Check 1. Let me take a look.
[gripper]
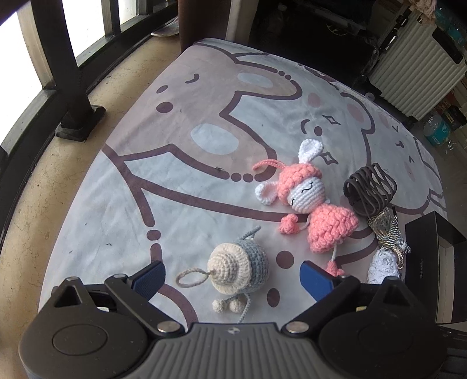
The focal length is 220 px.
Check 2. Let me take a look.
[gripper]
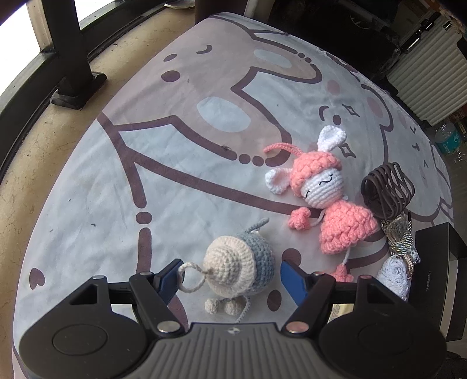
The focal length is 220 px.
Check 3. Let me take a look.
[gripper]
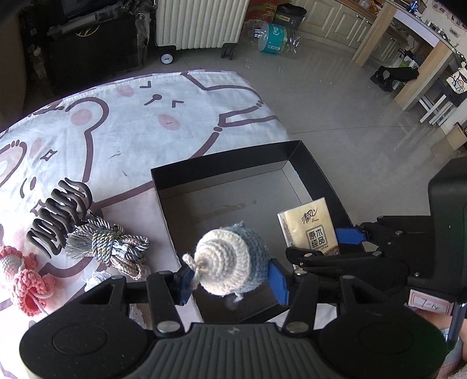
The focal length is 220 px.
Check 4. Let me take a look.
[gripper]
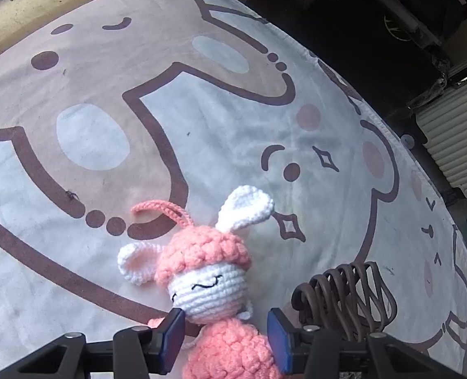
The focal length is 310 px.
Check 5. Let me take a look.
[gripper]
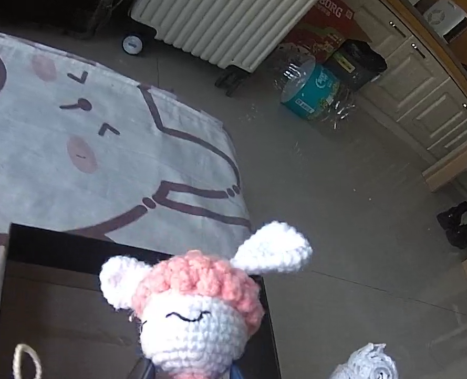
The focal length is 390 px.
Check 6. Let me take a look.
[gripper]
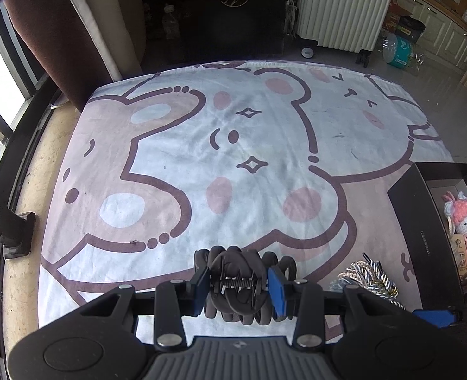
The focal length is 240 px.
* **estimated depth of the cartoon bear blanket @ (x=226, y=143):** 307 mm
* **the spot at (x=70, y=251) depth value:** 236 mm
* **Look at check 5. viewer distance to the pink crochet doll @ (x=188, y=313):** 133 mm
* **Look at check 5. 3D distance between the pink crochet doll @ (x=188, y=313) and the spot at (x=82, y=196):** 240 mm
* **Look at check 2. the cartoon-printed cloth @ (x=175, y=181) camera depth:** 200 mm
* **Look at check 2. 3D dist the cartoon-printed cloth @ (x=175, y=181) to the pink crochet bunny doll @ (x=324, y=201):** 140 mm
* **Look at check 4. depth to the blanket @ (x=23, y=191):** 164 mm
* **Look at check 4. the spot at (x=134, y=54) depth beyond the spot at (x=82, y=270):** 88 mm
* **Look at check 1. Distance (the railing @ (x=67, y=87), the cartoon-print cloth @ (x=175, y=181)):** 234 mm
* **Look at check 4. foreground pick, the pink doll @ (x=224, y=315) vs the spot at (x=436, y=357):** the pink doll @ (x=224, y=315)
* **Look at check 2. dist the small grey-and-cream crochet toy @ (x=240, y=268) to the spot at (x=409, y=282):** 289 mm
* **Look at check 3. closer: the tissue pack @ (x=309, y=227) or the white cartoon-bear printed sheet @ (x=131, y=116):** the tissue pack
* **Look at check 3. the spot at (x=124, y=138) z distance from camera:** 298 mm
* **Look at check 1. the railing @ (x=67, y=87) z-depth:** 210 mm
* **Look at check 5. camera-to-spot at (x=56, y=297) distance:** 260 mm
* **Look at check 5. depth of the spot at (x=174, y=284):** 143 mm
